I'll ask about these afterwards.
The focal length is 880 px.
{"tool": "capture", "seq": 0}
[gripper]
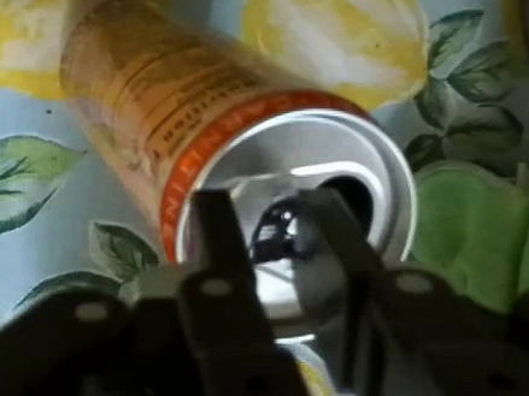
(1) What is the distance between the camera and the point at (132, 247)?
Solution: 351 millimetres
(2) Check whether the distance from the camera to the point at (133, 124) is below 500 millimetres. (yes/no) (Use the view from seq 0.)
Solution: Yes
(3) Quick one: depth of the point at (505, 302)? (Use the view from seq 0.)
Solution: 385 millimetres
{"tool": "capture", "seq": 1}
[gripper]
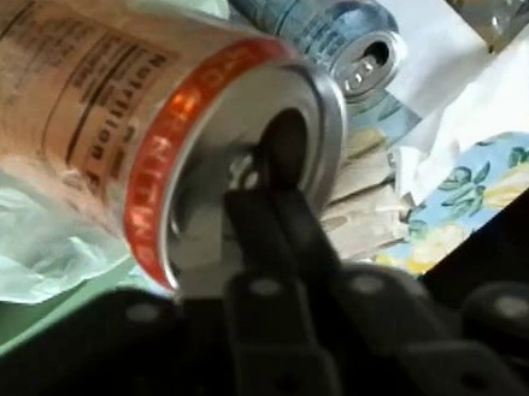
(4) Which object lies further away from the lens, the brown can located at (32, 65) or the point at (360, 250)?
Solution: The point at (360, 250)
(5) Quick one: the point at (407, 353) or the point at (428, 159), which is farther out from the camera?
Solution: The point at (428, 159)
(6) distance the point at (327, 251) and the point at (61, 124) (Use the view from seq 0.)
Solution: 188 millimetres
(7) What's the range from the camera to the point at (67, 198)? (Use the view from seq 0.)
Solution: 332 millimetres
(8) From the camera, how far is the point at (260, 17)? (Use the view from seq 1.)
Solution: 562 millimetres
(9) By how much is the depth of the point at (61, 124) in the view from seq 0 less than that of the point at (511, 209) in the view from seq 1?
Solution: 775 millimetres
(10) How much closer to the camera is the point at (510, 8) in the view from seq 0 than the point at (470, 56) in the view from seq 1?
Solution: 390 millimetres
